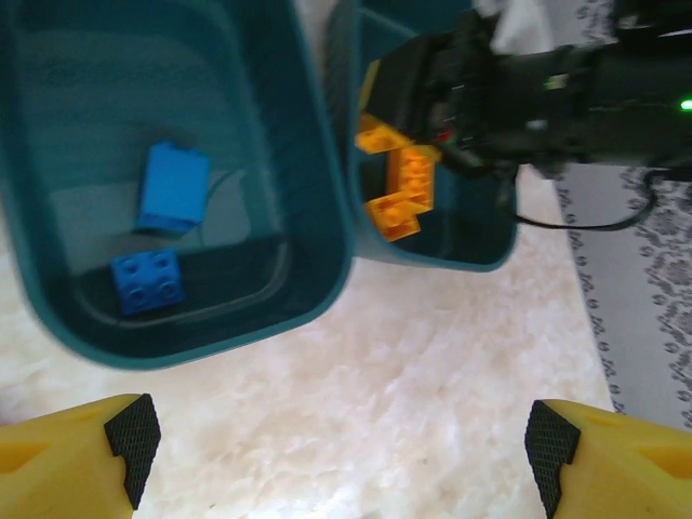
Q1. If you cut the picture in two and binned the half with the blue lego at x=147, y=281, which half, left or right, did you bin?
A1. left

Q2. If you ran np.flipud on the photo, which side would the blue lego at x=147, y=281 appear on, left or right?
A2. left

